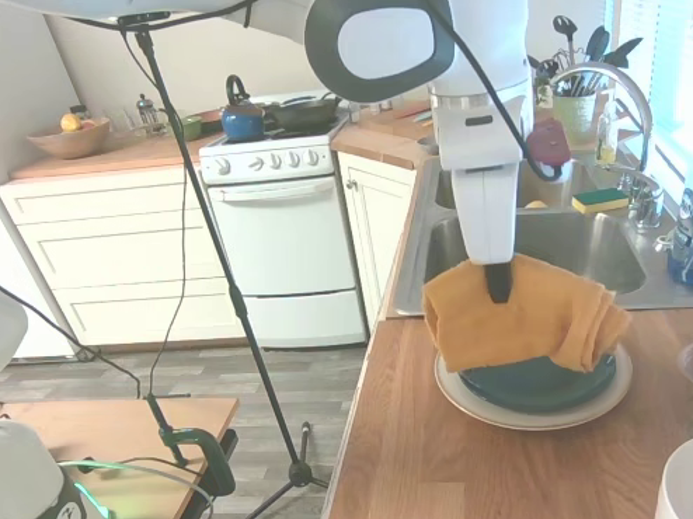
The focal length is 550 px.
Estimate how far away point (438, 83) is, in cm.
44.3
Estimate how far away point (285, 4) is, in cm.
48.4
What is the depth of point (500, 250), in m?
0.45
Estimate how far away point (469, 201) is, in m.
0.43
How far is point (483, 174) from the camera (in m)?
0.43
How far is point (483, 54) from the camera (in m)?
0.42
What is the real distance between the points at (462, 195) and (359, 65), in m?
0.12
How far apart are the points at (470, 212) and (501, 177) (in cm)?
3.6
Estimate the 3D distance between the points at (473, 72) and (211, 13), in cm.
23.8
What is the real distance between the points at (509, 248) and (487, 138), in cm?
8.9
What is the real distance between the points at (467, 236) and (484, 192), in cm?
3.8
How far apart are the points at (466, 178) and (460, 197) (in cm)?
1.5
